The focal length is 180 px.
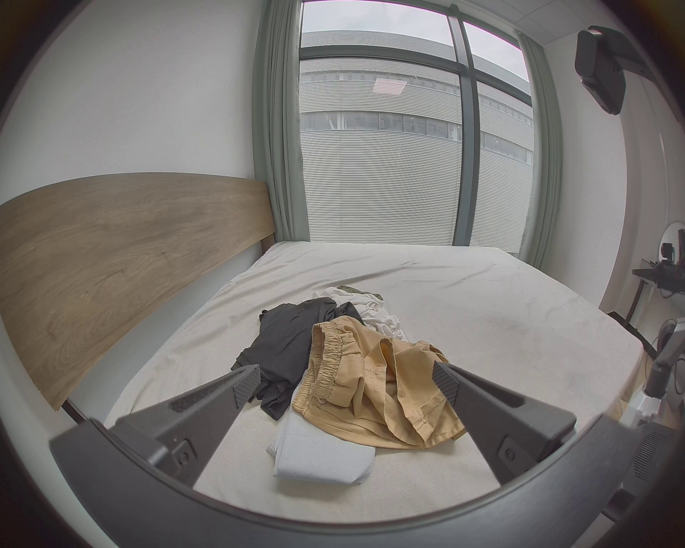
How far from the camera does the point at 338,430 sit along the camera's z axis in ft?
0.793

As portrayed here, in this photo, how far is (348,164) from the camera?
4.365 feet

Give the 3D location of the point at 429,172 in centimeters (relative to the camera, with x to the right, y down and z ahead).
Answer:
(73.1, -84.9, 133.9)

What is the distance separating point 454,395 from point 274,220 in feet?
4.887

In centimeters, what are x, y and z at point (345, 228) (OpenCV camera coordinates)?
(2.9, -37.5, 150.7)

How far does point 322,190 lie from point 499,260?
1.434 meters

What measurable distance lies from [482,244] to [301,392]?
1883mm

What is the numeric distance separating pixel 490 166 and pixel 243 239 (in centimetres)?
199.2

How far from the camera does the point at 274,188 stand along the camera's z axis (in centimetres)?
124.2

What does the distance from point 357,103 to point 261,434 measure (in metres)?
1.867

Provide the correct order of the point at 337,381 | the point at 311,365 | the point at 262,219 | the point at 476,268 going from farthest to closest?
the point at 262,219 > the point at 476,268 > the point at 311,365 > the point at 337,381

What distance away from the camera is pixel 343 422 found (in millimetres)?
254

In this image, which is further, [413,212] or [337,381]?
[413,212]

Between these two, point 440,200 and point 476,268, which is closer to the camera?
point 476,268

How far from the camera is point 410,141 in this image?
1247mm

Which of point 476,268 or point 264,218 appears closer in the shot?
point 476,268

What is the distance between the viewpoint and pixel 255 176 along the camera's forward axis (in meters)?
1.211

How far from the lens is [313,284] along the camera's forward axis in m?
0.741

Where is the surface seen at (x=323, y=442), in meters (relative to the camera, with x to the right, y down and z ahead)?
(-0.028, 0.257, 0.220)

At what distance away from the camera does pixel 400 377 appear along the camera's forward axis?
305mm

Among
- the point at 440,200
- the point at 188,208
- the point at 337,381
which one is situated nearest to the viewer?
the point at 337,381

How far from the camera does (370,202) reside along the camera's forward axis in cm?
143.8

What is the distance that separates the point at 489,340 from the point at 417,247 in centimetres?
98.7
